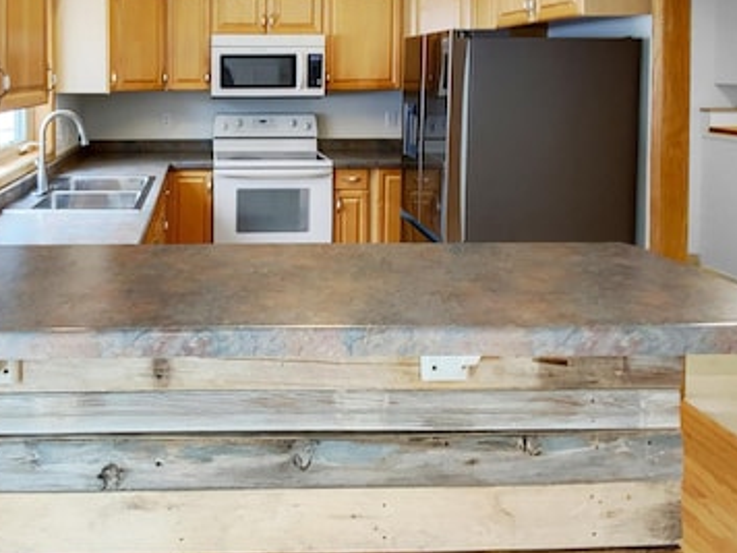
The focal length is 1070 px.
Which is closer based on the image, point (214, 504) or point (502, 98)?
point (214, 504)

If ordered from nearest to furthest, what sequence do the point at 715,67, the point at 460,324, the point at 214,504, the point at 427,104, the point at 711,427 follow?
the point at 460,324, the point at 214,504, the point at 711,427, the point at 427,104, the point at 715,67

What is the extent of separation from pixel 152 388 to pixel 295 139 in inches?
200

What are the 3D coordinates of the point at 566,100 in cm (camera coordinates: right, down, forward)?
(86, -76, 466)

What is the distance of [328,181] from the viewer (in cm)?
608

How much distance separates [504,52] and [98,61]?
221cm

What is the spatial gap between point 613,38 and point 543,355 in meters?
3.65

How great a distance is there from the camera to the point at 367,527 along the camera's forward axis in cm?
168

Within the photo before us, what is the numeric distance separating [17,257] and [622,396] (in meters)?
1.06

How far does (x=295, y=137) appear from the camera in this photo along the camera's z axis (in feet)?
21.7

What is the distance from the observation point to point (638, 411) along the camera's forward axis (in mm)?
1711

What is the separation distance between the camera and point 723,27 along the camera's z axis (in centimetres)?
718

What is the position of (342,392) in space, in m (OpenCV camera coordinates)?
(-0.04, 0.18, 1.65)

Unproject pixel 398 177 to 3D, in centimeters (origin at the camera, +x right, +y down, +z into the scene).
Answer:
(17, -58, 628)

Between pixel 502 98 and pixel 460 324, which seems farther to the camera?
pixel 502 98

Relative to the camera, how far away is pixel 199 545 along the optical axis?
1.66m

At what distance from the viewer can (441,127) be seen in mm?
4969

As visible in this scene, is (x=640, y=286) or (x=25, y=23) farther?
(x=25, y=23)

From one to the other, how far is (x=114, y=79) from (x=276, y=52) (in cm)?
94

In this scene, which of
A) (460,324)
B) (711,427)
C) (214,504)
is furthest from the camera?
(711,427)

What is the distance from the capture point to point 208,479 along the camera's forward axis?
1.65 metres

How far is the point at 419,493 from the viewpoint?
168cm

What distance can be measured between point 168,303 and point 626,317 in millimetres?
630
